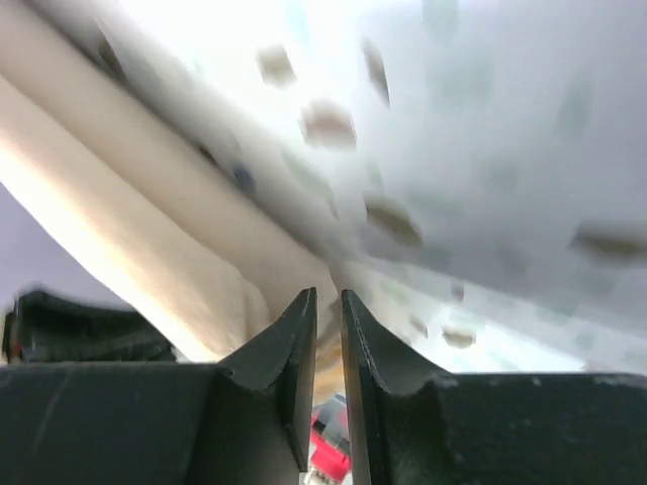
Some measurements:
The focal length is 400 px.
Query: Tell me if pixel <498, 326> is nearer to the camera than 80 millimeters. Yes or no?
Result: No
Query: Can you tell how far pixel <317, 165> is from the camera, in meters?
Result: About 0.128 meters
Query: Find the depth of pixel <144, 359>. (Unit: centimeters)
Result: About 40.5 centimeters
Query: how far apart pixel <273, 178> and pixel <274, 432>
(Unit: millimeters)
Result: About 110 millimeters
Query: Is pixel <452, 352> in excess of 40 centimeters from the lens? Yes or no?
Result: No
